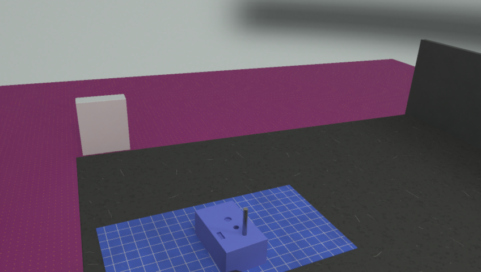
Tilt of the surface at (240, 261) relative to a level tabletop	90 deg
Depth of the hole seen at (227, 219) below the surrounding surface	0.4 centimeters
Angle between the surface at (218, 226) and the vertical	90 deg
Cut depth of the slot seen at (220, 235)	0.4 centimeters
